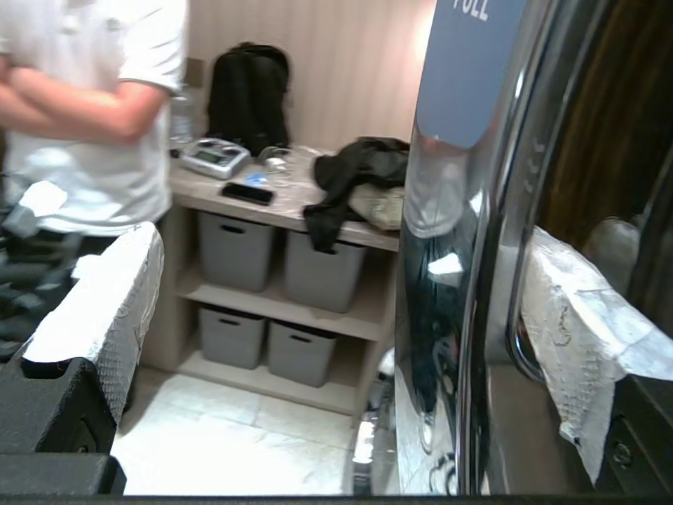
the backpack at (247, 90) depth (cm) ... 128
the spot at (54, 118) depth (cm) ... 91
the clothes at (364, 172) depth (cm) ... 122
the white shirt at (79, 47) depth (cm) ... 89
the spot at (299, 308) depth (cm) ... 161
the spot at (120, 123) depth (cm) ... 92
